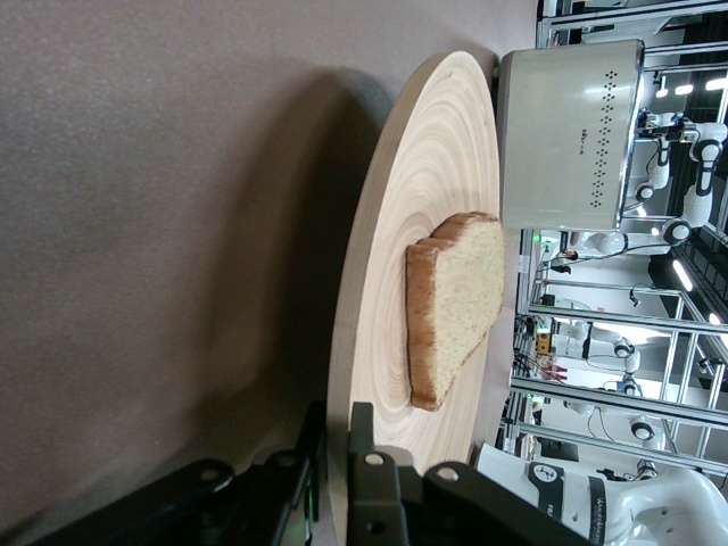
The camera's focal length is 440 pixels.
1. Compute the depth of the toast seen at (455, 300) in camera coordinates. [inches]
11.3
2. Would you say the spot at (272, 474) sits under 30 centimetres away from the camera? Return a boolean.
True
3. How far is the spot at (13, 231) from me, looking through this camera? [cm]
8.7
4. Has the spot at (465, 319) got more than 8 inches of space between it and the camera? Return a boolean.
True
